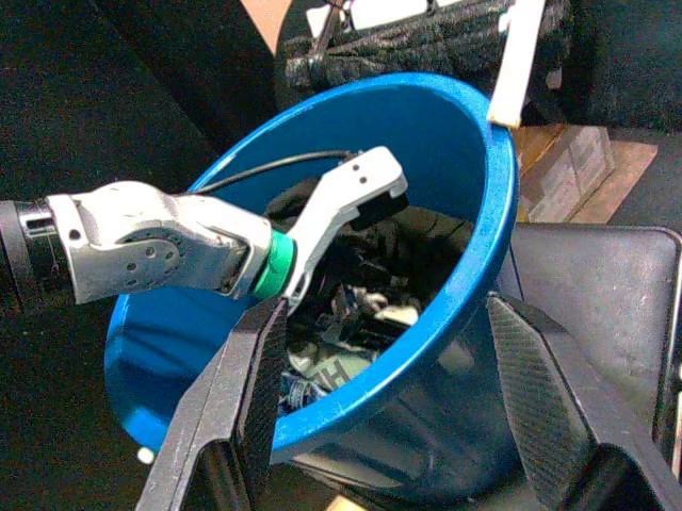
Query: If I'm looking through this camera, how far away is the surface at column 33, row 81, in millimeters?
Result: 392mm
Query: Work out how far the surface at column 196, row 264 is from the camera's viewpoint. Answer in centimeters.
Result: 25cm
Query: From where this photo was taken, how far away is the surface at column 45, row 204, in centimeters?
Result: 20cm
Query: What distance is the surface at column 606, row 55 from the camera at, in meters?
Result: 0.32m
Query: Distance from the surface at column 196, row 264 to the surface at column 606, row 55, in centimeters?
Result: 33cm
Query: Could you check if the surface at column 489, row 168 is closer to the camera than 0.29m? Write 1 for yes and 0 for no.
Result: 1
